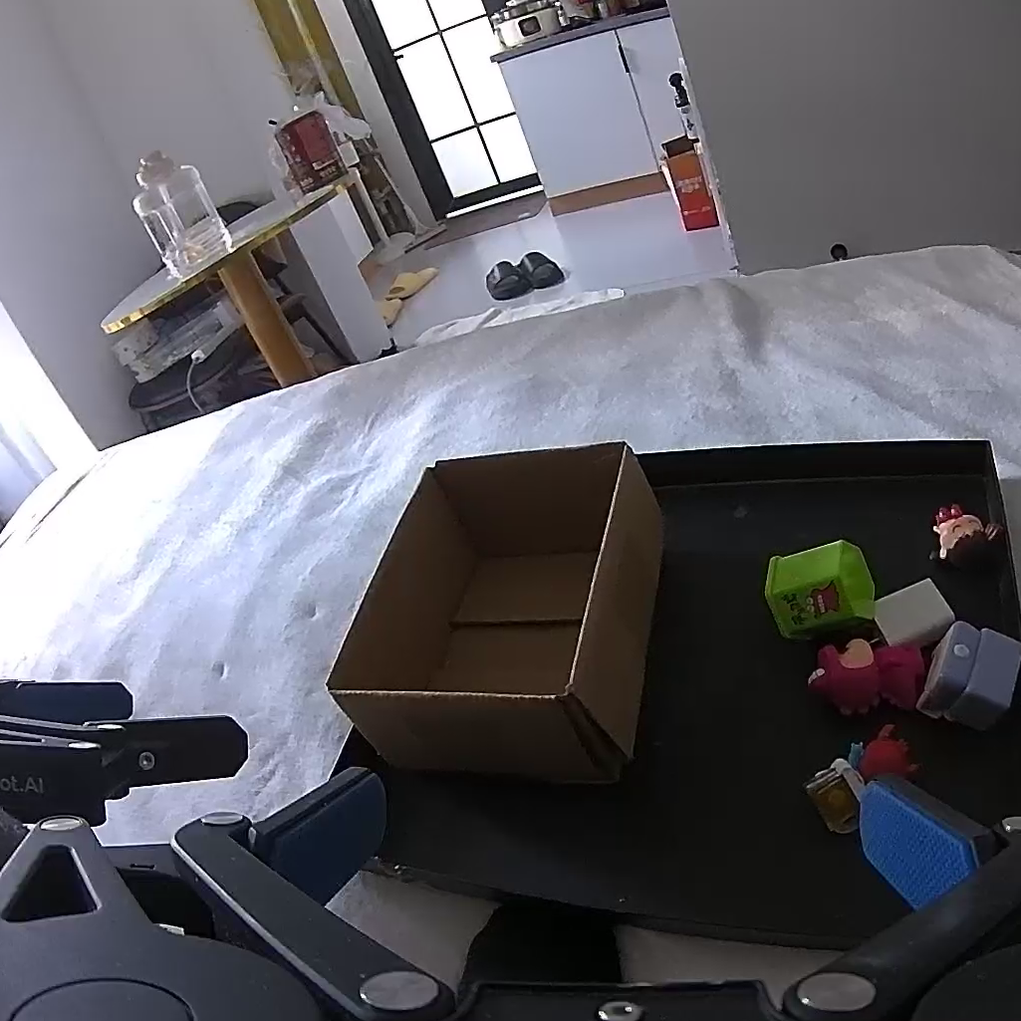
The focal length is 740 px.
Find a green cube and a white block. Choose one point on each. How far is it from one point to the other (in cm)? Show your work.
Green cube: pixel (820, 588), depth ≈ 38.1 cm
White block: pixel (914, 613), depth ≈ 39.0 cm
Offset in the image plane ≈ 6.0 cm
Depth offset = 39.0 − 38.1 = 0.9 cm
Straight-line distance = √(offset in the image plane² + depth offset²) = √(6.0² + 0.9²) = 6.1 cm
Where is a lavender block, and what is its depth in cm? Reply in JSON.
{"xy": [974, 675], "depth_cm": 33.3}
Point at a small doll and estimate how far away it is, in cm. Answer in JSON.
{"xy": [964, 536], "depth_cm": 40.3}
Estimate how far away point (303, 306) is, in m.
1.709
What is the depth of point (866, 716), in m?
0.377
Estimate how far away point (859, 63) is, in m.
1.196
